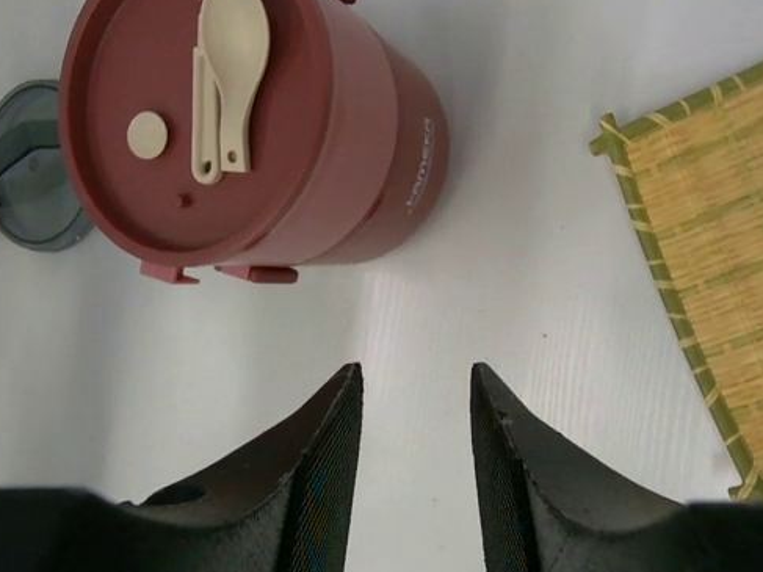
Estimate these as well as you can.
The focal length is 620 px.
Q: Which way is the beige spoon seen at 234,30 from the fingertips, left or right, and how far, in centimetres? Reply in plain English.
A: The lateral shift required before the jaws line up with the beige spoon seen at 234,30 is 7.3 centimetres to the left.
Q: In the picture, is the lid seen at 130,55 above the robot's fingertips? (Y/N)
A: Y.
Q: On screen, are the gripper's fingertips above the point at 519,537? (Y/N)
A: Y.
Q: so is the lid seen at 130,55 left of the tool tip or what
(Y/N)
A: Y
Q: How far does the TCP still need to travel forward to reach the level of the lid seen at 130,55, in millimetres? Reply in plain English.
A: Measured along the approach axis, the fingertips are short of the lid seen at 130,55 by 181 millimetres.
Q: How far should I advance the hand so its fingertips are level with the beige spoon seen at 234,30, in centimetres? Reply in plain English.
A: The along-axis distance from the fingertips to the beige spoon seen at 234,30 works out to 15.6 centimetres.
